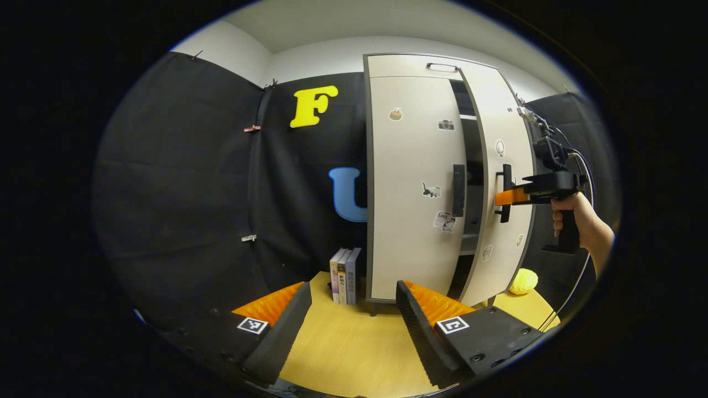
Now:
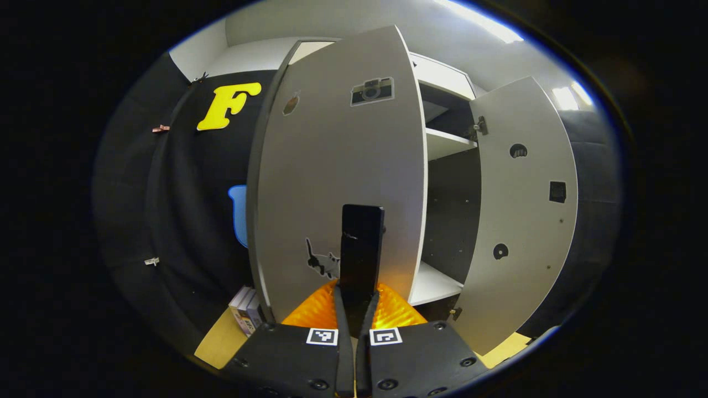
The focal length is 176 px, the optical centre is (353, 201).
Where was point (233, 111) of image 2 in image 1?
[320, 110]
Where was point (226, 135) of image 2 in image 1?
[318, 129]
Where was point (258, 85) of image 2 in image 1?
[333, 87]
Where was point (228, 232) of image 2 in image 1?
[327, 206]
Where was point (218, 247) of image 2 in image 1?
[319, 217]
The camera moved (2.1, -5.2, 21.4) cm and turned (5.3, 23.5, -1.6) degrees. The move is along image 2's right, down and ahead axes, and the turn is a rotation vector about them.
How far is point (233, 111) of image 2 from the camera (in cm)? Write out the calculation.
In image 1: (320, 110)
Lens distortion: too large to triangulate
Depth ~ 55.3 cm
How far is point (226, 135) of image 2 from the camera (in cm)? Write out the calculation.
In image 1: (318, 129)
Lens distortion: too large to triangulate
Depth ~ 55.4 cm
